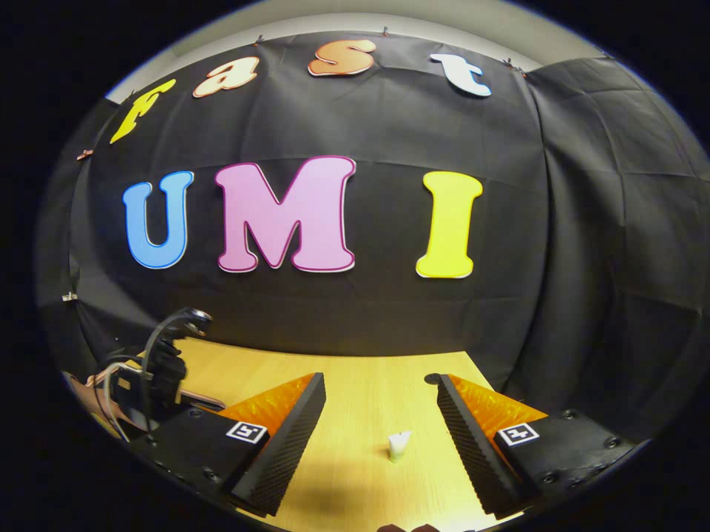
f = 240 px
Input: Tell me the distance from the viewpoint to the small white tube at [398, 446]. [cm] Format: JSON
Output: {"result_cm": 25.7}
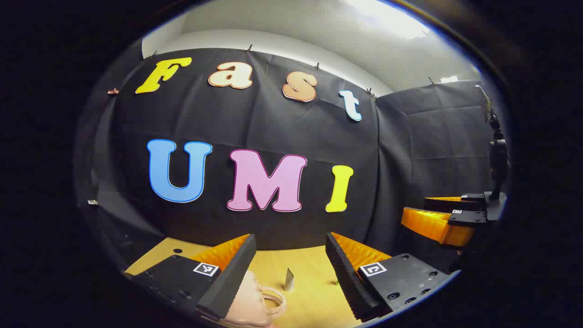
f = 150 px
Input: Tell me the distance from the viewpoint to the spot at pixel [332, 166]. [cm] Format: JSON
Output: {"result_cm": 78.4}
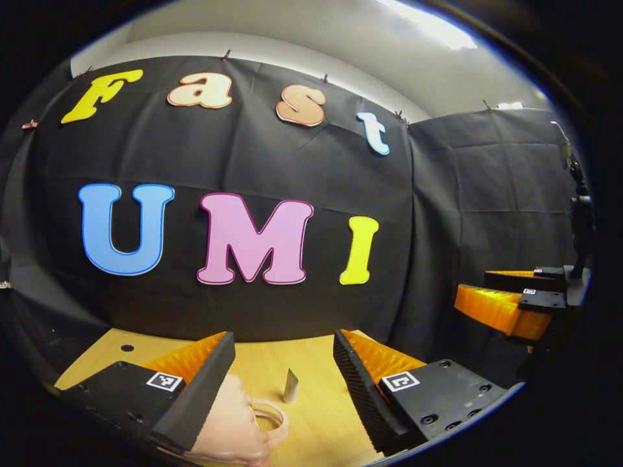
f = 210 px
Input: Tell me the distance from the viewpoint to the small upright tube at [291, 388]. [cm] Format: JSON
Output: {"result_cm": 34.7}
